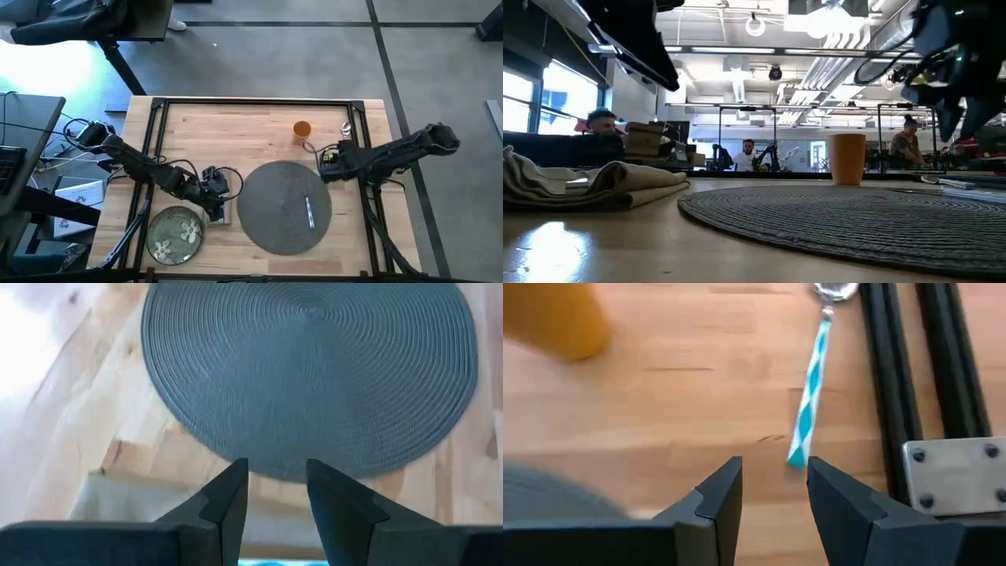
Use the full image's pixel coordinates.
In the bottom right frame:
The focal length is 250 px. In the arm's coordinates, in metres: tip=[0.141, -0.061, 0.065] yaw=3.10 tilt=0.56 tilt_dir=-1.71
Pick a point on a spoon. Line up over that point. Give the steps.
Spoon: at (810, 394)
Going straight down, the gripper lands at: (761, 471)
Error right in the image ≈ 0.039 m
Error up in the image ≈ 0.062 m
Image right, in the arm's axes = (cos(yaw), sin(yaw)) = (cos(3.10), sin(3.10)) = (-0.999, 0.042)
Image up, in the arm's axes = (-sin(yaw), cos(yaw)) = (-0.042, -0.999)
Move = error right · image right + error up · image up = 0.039 · (-0.999, 0.042) + 0.062 · (-0.042, -0.999) = (-0.042, -0.060) m
New position = tip + move = (0.141, -0.061) + (-0.042, -0.060) = (0.099, -0.121) m
Length of the move = √((-0.042)² + (-0.060)²) = 0.073 m
Lined up to begin with (within 0.02 m)? 0.073 ≥ 0.02, so no
